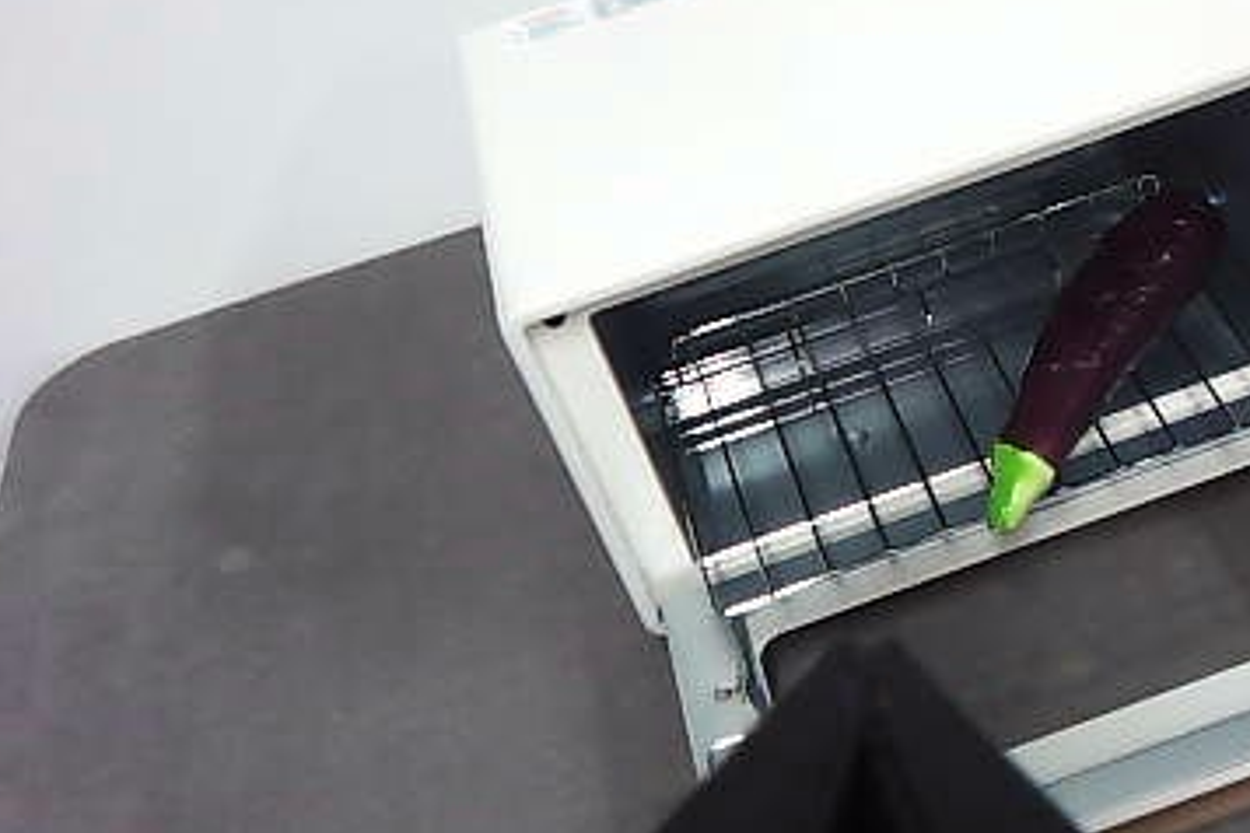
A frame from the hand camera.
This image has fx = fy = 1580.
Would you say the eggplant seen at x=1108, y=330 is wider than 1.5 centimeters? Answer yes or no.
Yes
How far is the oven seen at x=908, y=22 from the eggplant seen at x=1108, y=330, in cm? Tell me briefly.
The distance from the oven seen at x=908, y=22 to the eggplant seen at x=1108, y=330 is 14.0 centimeters.
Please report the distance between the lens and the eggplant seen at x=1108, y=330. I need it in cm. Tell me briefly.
From the lens, the eggplant seen at x=1108, y=330 is about 60.0 centimeters away.
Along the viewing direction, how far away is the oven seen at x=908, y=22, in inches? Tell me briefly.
From the viewpoint of this photo, the oven seen at x=908, y=22 is 23.8 inches away.
